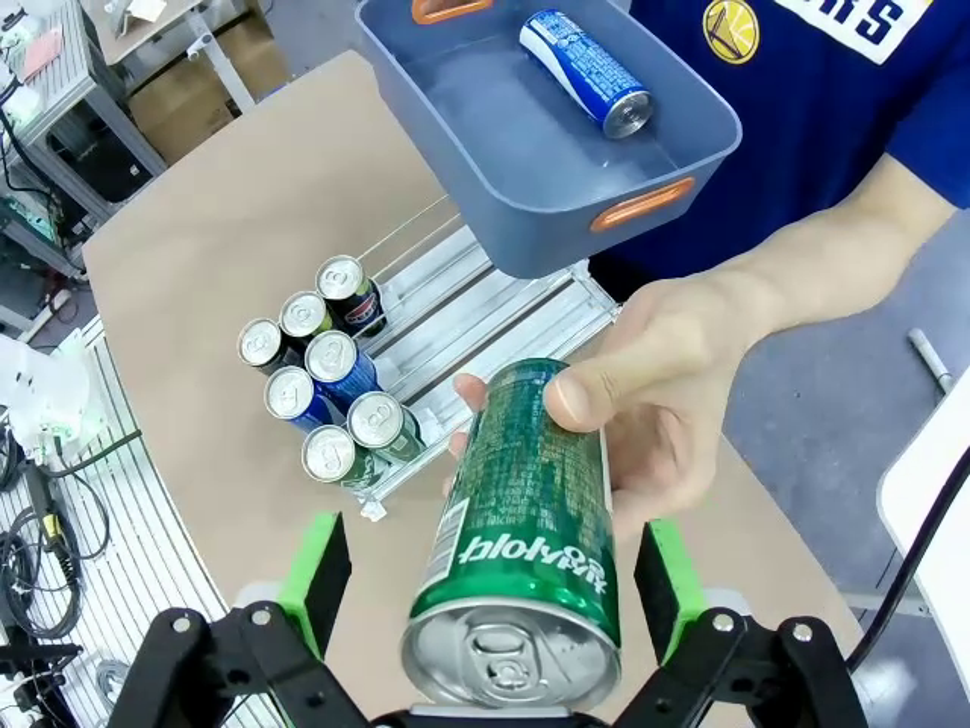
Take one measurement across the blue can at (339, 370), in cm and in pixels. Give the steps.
True size ≈ 4.9 cm
Endpoints: (321, 385), (361, 353)
Size in the image = √((361 − 321)² + (385 − 353)²) = 51 px
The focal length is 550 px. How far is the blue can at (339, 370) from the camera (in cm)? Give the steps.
Depth = focal length × true size ÷ size in the image = 550 × 4.9 ÷ 51 = 52.8 cm
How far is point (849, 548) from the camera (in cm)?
134.1
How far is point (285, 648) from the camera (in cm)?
8.6
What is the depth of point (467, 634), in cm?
10.5
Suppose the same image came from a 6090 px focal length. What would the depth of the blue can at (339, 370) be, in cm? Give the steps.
Depth = focal length × true size ÷ size in the image = 6090 × 4.9 ÷ 51 = 585.1 cm
